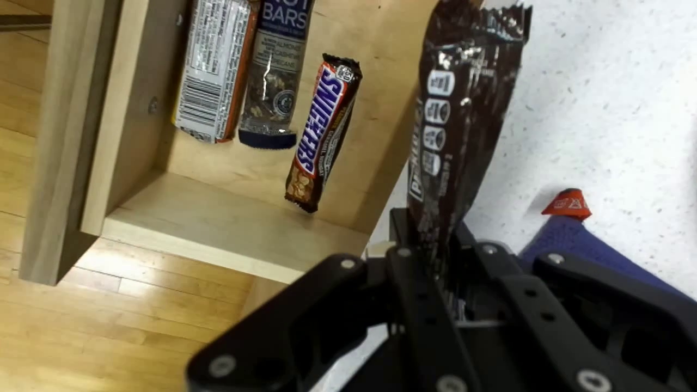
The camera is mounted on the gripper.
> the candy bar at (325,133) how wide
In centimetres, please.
3.2 centimetres.
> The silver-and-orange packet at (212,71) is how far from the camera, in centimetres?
27.6 centimetres.
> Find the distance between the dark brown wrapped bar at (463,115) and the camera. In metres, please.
0.113 metres.
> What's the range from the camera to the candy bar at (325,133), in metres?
0.294 metres.
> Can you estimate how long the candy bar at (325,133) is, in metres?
0.123 metres.
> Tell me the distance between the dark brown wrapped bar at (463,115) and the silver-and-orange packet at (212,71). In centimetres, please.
21.7 centimetres.
